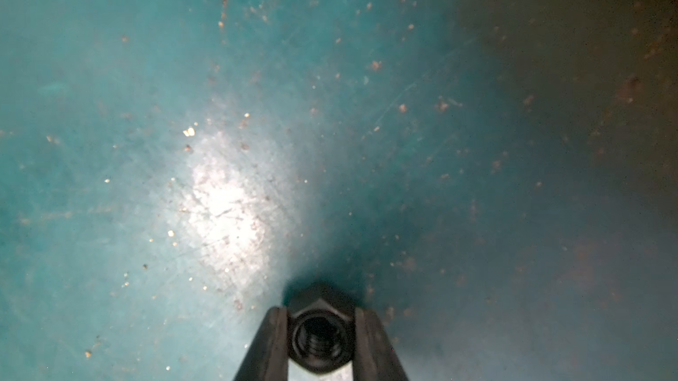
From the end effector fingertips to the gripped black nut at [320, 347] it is 0.3 inches.
